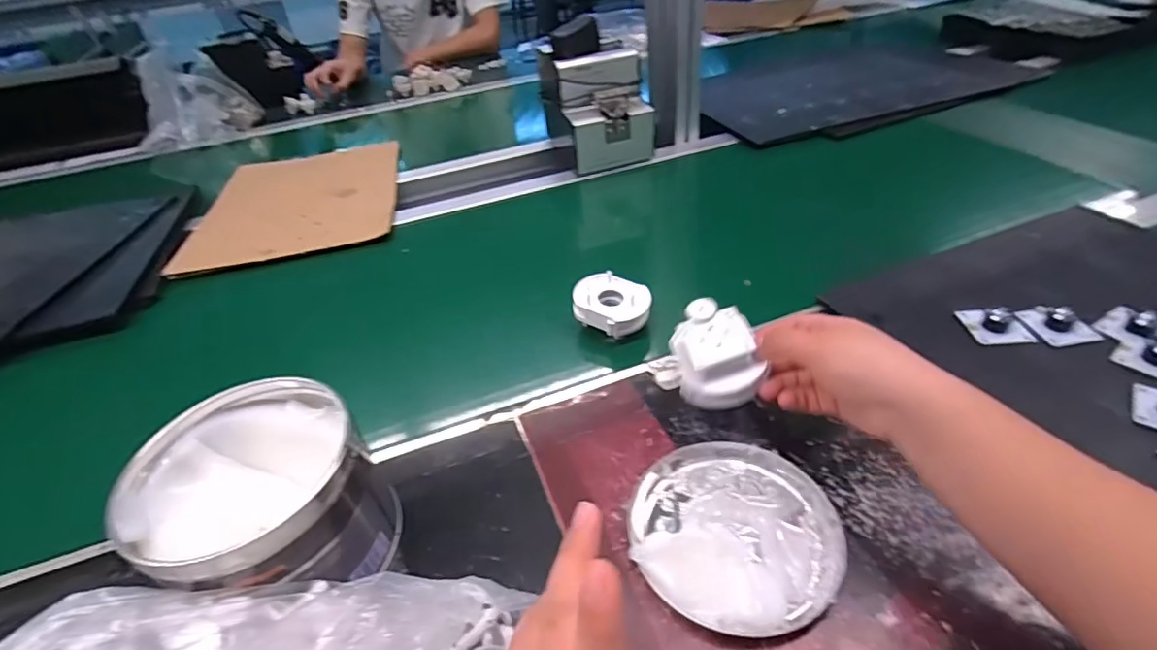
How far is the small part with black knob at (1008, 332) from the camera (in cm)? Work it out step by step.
Edges: (954, 313), (1038, 341)
Real span ≈ 7.5 cm
Apparent span = √((1038 - 954)² + (341 - 313)²) = 89 px
Focal length ≈ 550 px
Depth = focal length · real span / apparent span = 550 · 7.5 / 89 = 46.3 cm
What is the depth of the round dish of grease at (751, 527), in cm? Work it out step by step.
Edges: (627, 537), (846, 537)
Real span ≈ 13.9 cm
Apparent span = 846 - 627 = 219 px
Depth = focal length · real span / apparent span = 550 · 13.9 / 219 = 34.9 cm
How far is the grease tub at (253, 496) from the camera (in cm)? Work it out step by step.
Edges: (104, 508), (401, 508)
Real span ≈ 18.8 cm
Apparent span = 401 - 104 = 297 px
Depth = focal length · real span / apparent span = 550 · 18.8 / 297 = 34.8 cm
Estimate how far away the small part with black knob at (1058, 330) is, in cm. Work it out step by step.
Edges: (1014, 313), (1104, 339)
Real span ≈ 7.8 cm
Apparent span = √((1104 - 1014)² + (339 - 313)²) = 94 px
Depth = focal length · real span / apparent span = 550 · 7.8 / 94 = 45.6 cm
